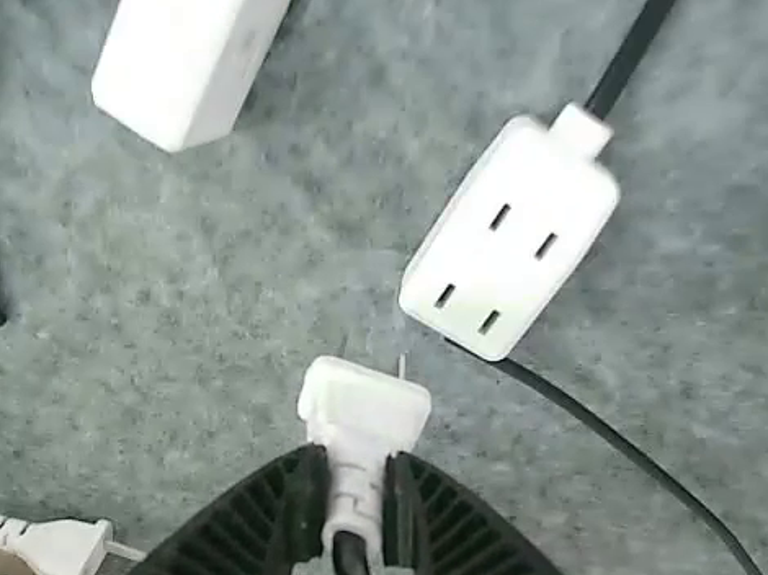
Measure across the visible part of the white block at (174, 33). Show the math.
True size ≈ 3.2 cm
Opposite edges: (116, 11), (260, 66)
Apparent size = √((260 − 116)² + (66 − 11)²) = 154 px
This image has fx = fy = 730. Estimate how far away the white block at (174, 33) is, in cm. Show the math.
Depth = focal length × true size / apparent size = 730 × 3.2 / 154 = 15.2 cm
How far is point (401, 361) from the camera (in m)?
0.206
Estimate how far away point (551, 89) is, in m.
0.173
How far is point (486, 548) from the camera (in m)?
0.109
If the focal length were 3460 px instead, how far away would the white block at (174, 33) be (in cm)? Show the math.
Depth = focal length × true size / apparent size = 3460 × 3.2 / 154 = 71.9 cm
